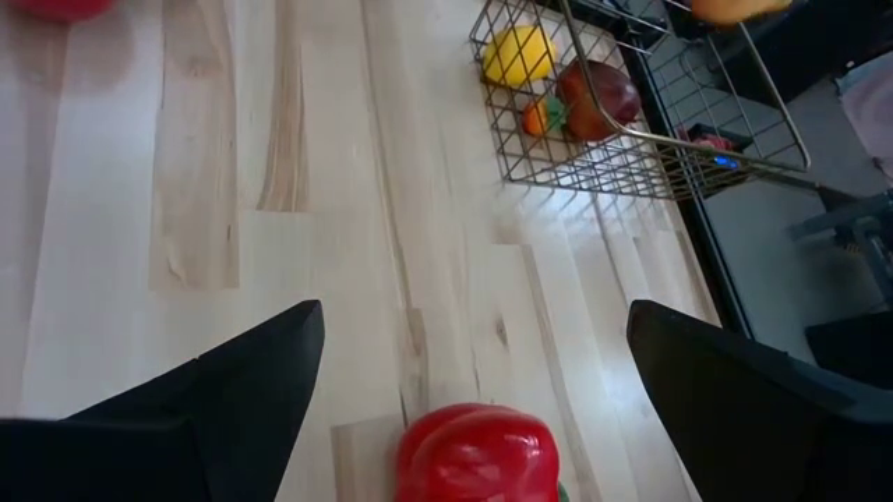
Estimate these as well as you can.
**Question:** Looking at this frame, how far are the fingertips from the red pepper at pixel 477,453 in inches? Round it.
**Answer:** 5 in

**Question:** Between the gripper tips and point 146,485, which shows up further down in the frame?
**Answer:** point 146,485

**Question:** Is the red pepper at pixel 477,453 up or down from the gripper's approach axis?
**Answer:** down

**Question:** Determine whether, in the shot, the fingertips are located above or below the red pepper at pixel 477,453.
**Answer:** above

